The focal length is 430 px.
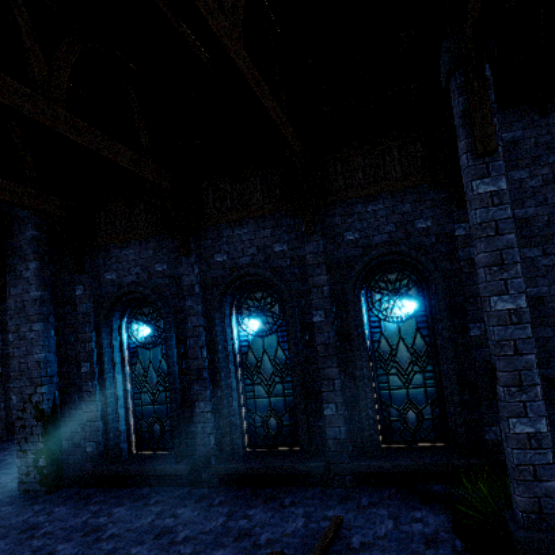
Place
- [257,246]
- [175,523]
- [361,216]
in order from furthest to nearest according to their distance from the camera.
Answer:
[257,246]
[361,216]
[175,523]

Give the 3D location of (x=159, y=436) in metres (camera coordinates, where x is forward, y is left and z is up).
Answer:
(10.46, 2.89, -3.90)

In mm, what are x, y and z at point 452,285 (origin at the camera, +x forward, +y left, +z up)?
(8511, -3419, -178)

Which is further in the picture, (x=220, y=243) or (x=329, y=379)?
(x=220, y=243)

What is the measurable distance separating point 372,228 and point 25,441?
9.73m

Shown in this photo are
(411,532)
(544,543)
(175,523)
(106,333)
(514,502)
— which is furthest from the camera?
(106,333)

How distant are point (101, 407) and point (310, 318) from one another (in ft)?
18.7

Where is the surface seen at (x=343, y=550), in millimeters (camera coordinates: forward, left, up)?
(6303, -987, -4060)

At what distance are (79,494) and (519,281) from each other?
10302mm

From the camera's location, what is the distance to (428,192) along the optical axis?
28.9 feet

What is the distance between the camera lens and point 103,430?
10471 millimetres

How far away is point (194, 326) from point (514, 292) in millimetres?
6636

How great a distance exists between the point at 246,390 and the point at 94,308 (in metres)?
4.38

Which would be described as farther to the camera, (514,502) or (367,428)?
(367,428)

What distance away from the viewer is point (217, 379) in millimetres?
9736

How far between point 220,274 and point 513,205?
20.2 feet

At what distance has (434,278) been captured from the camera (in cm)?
837

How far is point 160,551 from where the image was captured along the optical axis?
6848 millimetres

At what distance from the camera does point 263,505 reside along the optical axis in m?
8.26

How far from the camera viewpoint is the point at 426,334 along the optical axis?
894 cm

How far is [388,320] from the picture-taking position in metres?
9.18

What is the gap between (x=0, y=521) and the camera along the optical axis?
8859 mm

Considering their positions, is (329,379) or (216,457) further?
(216,457)
